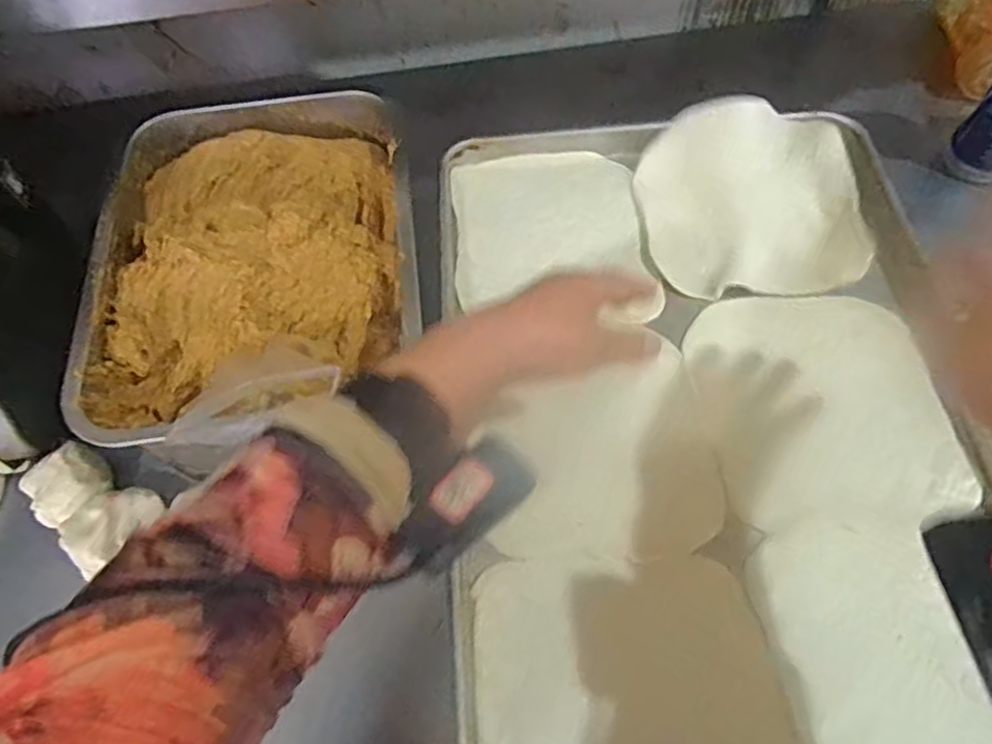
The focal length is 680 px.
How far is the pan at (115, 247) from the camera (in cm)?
58.7
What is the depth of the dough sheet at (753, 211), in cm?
59.9
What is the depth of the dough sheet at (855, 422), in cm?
52.3
